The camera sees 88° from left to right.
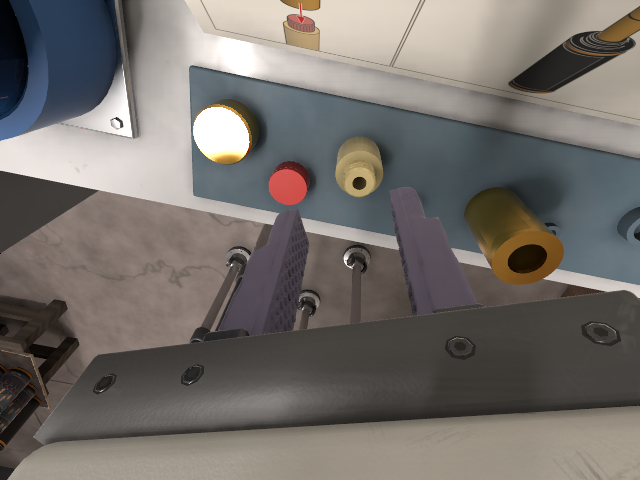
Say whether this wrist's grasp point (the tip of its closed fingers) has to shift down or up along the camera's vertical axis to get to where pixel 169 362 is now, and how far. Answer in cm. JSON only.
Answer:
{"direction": "down", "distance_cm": 3.6}

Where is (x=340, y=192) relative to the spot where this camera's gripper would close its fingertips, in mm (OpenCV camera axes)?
(2, -24, 88)

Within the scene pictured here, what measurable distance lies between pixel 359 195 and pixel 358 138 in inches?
1.77

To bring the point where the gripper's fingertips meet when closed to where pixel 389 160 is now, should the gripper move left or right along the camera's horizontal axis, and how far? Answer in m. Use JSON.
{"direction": "right", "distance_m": 0.034}

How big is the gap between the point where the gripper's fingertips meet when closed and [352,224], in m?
0.102

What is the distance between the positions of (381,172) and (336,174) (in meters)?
0.027

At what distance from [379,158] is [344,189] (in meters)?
0.028

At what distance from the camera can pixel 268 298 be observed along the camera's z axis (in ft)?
0.333

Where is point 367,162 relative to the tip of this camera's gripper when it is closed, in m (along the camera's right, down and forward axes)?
(0.015, -0.035, 0.042)

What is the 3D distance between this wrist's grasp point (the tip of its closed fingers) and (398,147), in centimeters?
9.3

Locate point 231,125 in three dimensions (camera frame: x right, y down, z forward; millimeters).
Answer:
(-53, -69, 201)

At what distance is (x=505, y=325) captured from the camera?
5.7 cm

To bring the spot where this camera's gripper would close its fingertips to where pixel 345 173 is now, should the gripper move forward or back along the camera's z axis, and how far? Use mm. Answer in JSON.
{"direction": "forward", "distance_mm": 38}

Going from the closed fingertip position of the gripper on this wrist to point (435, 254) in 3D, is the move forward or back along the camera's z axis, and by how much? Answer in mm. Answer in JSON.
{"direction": "back", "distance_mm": 54}

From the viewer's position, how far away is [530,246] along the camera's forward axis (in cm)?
21.1

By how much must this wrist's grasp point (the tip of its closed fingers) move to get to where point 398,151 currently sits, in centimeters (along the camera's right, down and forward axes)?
(3.9, -4.9, 6.9)

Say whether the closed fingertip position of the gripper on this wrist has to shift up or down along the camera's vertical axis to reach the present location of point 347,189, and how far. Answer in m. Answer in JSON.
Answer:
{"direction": "up", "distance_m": 0.019}

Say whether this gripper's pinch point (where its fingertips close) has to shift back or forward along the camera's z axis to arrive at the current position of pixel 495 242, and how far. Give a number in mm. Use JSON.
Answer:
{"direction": "forward", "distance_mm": 39}

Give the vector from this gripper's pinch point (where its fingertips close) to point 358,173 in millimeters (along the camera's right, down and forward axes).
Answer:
(9, -27, 33)

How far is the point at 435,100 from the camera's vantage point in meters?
0.207
